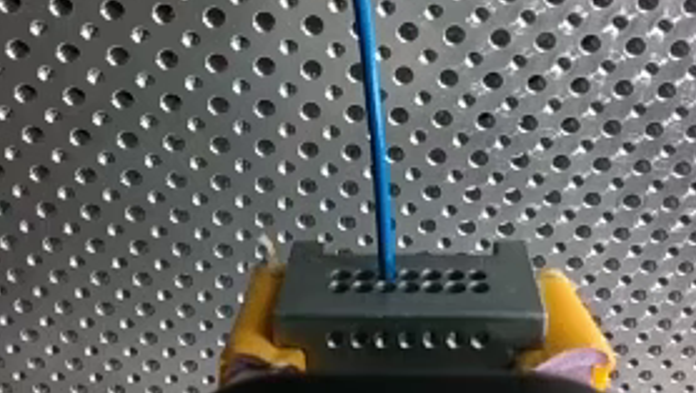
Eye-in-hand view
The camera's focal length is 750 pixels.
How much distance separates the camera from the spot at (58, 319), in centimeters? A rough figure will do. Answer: Its depth is about 41 centimeters.
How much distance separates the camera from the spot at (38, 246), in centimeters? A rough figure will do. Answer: Its depth is about 38 centimeters.
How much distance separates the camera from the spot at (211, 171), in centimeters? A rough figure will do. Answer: Its depth is about 36 centimeters.
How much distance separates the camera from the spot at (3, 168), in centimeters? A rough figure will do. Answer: Its depth is about 36 centimeters.
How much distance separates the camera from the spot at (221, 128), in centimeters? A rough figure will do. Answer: Its depth is about 34 centimeters.
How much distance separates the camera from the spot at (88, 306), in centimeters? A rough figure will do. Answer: Its depth is about 40 centimeters.
